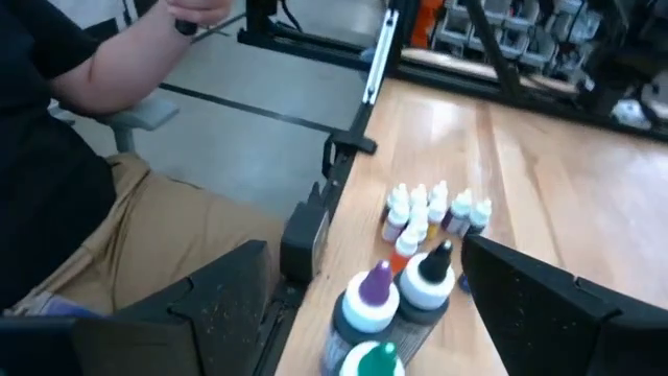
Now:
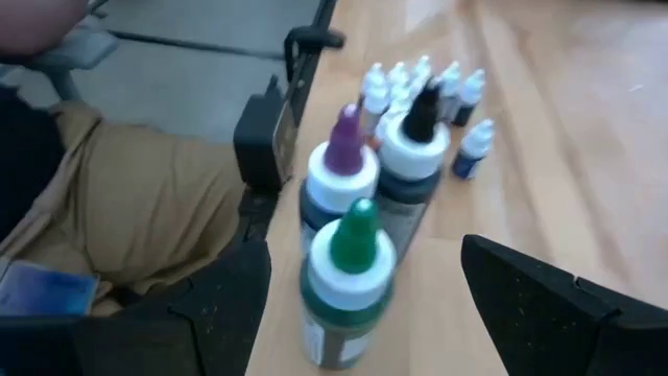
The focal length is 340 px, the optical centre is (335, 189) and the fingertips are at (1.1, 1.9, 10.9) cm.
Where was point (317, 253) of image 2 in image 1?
[347, 371]
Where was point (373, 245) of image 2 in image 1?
[391, 373]
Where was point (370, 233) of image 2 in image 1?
[390, 368]
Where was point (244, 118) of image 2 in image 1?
[292, 224]
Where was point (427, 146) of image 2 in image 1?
[439, 285]
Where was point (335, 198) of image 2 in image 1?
[363, 322]
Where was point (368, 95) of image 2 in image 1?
[393, 208]
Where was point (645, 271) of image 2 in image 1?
out of view
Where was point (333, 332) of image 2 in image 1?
out of view
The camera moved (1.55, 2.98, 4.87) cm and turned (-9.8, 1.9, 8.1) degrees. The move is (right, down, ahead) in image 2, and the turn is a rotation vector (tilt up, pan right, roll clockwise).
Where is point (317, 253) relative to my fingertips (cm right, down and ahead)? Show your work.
Same point in image 1: (347, 371)
Lens distortion: small
Without the rotation = (347, 371) rotated by (9.8, -1.9, -8.1) degrees = (355, 299)
Disparity in y = 299 - 253 = 46 px
Pixels from centre = 299 - 189 = 110 px
Depth = (focal length × move down - pixels from centre × move ahead) / disparity = (340 × 2.98 - 110 × 4.87) / 46 = (1013.2 - 535.7) / 46 = 477.5 / 46 = 10.4 cm
Right of the camera = (x - centre x) × depth / focal length = (317 - 335) × 10.4 / 340 = -0.6 cm
Down from the camera = (y - centre y) × depth / focal length = (253 - 189) × 10.4 / 340 = 2.0 cm
From the fingertips = (right, down, depth) - fingertips = (-0.6, 2.0, 10.4) - (1.1, 1.9, 10.9) = (-1.7, 0.1, -0.5) cm
Would closing now pinch that exact spot? yes
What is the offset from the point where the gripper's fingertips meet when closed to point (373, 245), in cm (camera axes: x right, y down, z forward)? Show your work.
Same point in image 1: (391, 373)
Lens distortion: small
Without the rotation = (391, 373) rotated by (9.8, -1.9, -8.1) degrees = (395, 295)
Disparity in y = 295 - 245 = 50 px
Pixels from centre = 295 - 189 = 106 px
Depth = (focal length × move down - pixels from centre × move ahead) / disparity = (340 × 2.98 - 106 × 4.87) / 50 = (1013.2 - 516.22) / 50 = 496.98 / 50 = 9.9 cm
Right of the camera = (x - centre x) × depth / focal length = (373 - 335) × 9.9 / 340 = 1.1 cm
Down from the camera = (y - centre y) × depth / focal length = (245 - 189) × 9.9 / 340 = 1.6 cm
From the fingertips = (right, down, depth) - fingertips = (1.1, 1.6, 9.9) - (1.1, 1.9, 10.9) = (0.0, -0.3, -1.0) cm
Would closing now pinch that exact spot? yes
